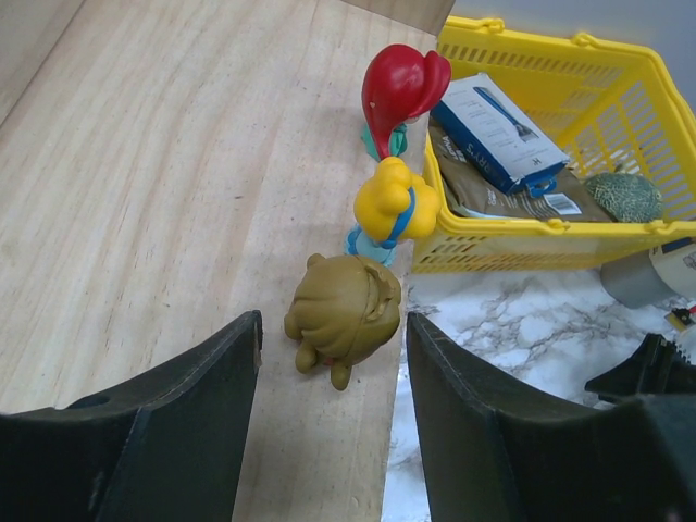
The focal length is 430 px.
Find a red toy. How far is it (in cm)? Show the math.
Location: (405, 84)
Opposite edges: (367, 122), (432, 51)
Span in pixels = √((432 − 367)² + (122 − 51)²) = 96 px
Real span ≈ 4.0 cm
Depth = focal length × real span ÷ span in pixels = 430 × 4.0 ÷ 96 = 17.9 cm
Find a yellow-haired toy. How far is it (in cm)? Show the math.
Location: (397, 207)
Opposite edges: (355, 200), (434, 224)
Span in pixels = √((434 − 355)² + (224 − 200)²) = 83 px
Real span ≈ 3.1 cm
Depth = focal length × real span ÷ span in pixels = 430 × 3.1 ÷ 83 = 16.1 cm
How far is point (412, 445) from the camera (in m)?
0.591
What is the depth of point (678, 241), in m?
0.636
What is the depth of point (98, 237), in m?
0.169
